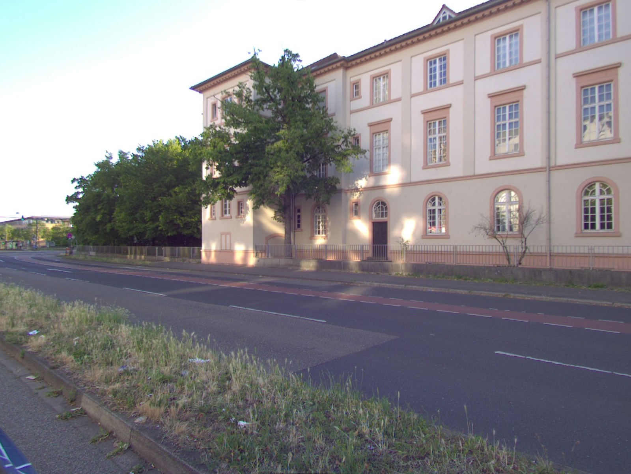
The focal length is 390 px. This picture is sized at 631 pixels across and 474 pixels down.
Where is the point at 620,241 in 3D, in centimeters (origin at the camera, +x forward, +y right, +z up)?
(1640, 1237, -18)

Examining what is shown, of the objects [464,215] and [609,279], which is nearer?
[609,279]

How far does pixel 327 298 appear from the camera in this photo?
37.8ft

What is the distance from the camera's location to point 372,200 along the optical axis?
2417 cm

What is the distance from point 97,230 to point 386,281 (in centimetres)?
3506

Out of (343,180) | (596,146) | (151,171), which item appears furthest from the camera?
(151,171)

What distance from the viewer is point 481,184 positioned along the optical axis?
785 inches

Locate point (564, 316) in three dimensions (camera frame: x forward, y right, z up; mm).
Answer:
(8642, 5345, -1667)

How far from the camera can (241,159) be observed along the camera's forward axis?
2234 cm

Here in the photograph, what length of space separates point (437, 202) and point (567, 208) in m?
5.98

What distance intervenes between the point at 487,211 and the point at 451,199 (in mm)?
1939

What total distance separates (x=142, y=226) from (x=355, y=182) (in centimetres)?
1912

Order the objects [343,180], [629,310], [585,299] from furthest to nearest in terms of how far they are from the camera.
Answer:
[343,180], [585,299], [629,310]

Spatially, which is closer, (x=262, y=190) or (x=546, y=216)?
(x=546, y=216)

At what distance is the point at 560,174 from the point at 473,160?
390 cm

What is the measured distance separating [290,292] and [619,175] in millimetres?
14326

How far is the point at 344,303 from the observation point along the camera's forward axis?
34.0ft

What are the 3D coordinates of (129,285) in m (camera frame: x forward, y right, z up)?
(14.65, -7.03, -1.77)

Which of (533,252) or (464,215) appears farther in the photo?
(464,215)

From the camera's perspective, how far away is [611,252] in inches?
652

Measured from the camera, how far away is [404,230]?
2271cm

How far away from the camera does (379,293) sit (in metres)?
13.3

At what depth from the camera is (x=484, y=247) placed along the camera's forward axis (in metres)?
19.8
